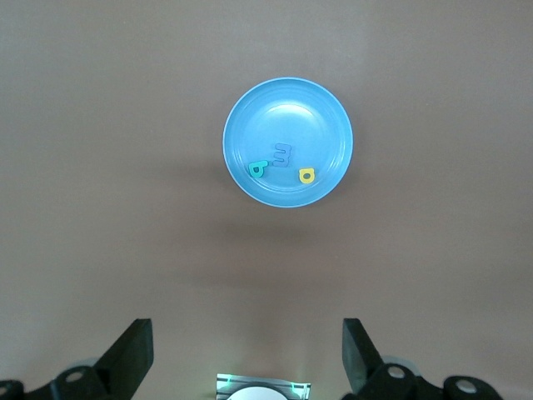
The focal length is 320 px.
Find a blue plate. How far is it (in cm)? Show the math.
Position in the image: (287, 141)
Endpoints: (222, 142), (352, 142)
Span in pixels = 352 - 222 = 130 px
True span ≈ 19.7 cm
Distance from the camera = focal length * true span / span in pixels = 320 * 19.7 / 130 = 48.5 cm
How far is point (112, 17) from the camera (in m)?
0.46
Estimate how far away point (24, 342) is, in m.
0.65
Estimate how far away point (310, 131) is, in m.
0.50
